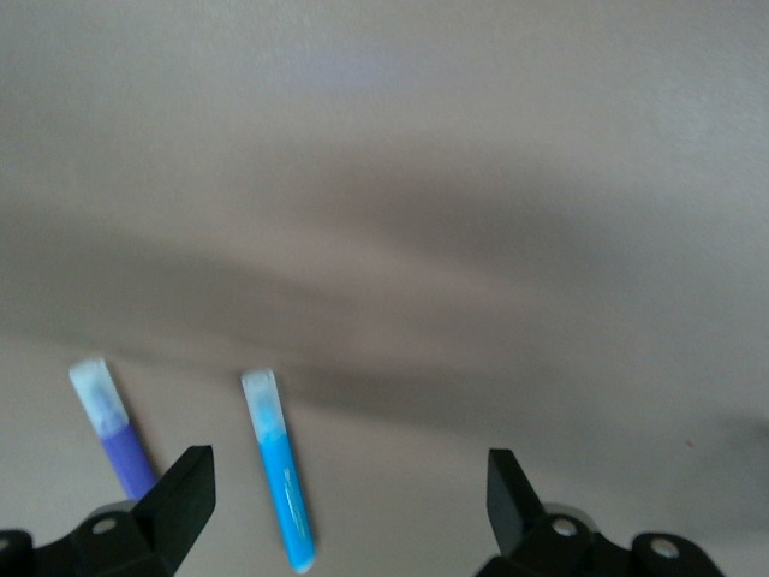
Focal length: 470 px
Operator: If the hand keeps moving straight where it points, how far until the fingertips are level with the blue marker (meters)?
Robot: 0.074
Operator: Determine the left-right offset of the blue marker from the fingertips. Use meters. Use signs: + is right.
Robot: -0.045
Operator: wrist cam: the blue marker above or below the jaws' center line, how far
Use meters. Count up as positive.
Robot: -0.043
